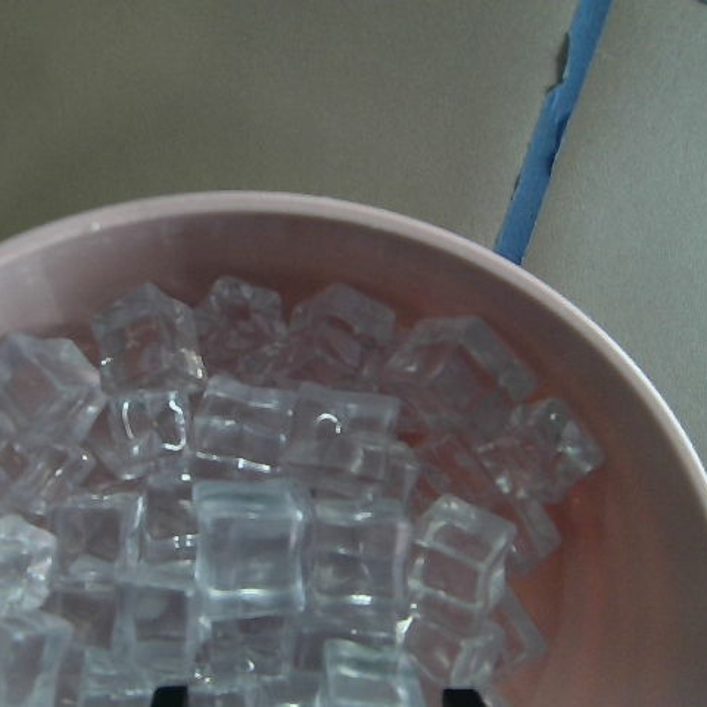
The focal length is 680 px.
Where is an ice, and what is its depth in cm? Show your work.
Location: (145, 335)
Endpoints: (137, 287), (156, 389)
Size in the image = √((156 − 137)² + (389 − 287)²) = 104 px
Actual size ≈ 2.6 cm
Distance = focal length × actual size / size in the image = 680 × 2.6 / 104 = 17.0 cm
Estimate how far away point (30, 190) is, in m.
0.212
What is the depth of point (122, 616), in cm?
16.8
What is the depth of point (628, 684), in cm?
16.2
